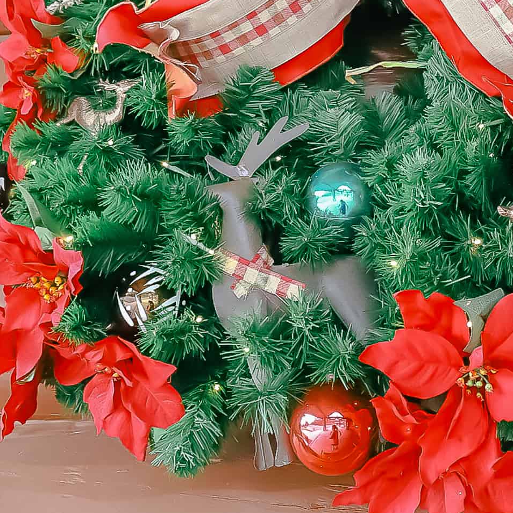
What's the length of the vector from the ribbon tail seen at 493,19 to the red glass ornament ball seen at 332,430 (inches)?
16.0 in
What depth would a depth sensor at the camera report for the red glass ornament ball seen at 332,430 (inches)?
42.4 in
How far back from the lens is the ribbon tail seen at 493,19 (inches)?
43.5 in
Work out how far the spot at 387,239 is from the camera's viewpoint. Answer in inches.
42.1 in
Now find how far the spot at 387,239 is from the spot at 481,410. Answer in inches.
6.7 in
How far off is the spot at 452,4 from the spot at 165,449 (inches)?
19.3 in
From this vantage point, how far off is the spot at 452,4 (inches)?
44.0 in
